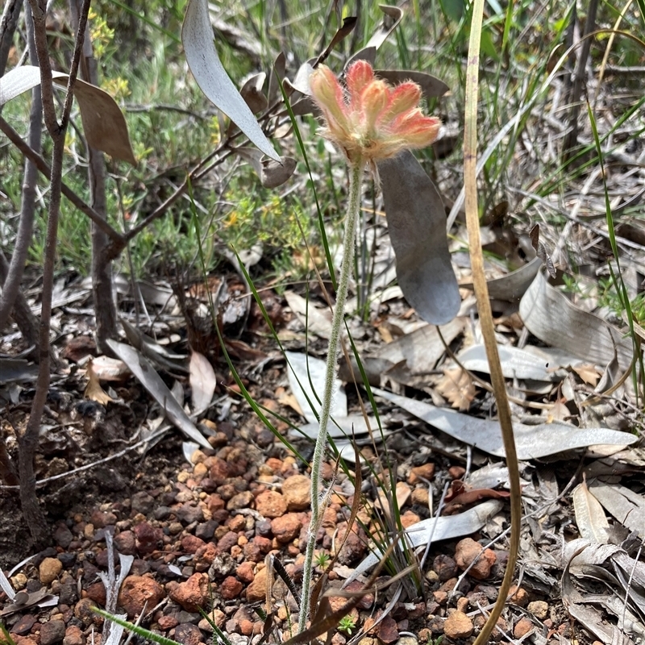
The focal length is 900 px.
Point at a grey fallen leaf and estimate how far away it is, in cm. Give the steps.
Position in the image: (493, 431)
Endpoints: (372, 390), (630, 443)
Size in pixels = sqrt((630 - 372)^2 + (443 - 390)^2) = 263 px
True size: about 12.0 cm
Depth = focal length * true size / size in pixels = 900 * 12.0 / 263 = 41.1 cm
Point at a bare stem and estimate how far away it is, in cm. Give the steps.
Position in the image: (330, 376)
Endpoints: (298, 630), (359, 160)
Size in pixels = sqrt((359 - 298)^2 + (630 - 160)^2) = 474 px
True size: about 15.0 cm
Depth = focal length * true size / size in pixels = 900 * 15.0 / 474 = 28.5 cm
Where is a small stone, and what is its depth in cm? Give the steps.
Position in the image: (139, 594)
Endpoints: (118, 601), (162, 587)
Size in pixels = sqrt((162 - 118)^2 + (601 - 587)^2) = 46 px
True size: about 1.8 cm
Depth = focal length * true size / size in pixels = 900 * 1.8 / 46 = 35.2 cm
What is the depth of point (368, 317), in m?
0.51
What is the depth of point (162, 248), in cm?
52.7
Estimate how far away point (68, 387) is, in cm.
43.6
